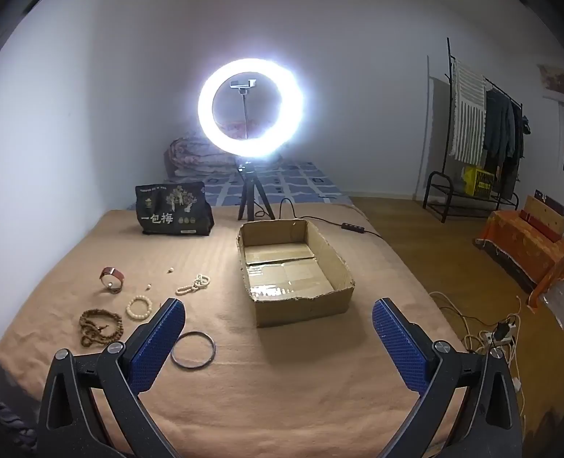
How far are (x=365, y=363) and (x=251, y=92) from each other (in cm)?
62.1

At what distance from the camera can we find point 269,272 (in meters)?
0.452

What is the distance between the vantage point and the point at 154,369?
6.6 centimetres

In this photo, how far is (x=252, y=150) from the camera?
21.57 inches

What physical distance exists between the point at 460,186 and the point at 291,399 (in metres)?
2.199

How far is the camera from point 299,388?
0.778 ft

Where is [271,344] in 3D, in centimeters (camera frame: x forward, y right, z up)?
(30.1, -1.6, -17.2)

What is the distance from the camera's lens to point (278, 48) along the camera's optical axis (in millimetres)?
1319

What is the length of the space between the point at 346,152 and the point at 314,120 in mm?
402

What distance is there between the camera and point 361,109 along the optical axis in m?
1.615

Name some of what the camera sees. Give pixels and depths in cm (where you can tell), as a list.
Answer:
- thin dark metal bangle (193, 349)
- open corrugated cardboard box (305, 309): 32.1 cm

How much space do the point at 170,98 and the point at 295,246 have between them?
1351 millimetres

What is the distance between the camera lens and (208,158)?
126.9cm

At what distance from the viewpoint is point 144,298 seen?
35.8 cm

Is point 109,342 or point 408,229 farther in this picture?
point 408,229

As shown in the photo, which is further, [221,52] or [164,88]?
[221,52]

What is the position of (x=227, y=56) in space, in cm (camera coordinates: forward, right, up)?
(129.9, -41.2, 133.2)

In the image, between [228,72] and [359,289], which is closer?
[359,289]
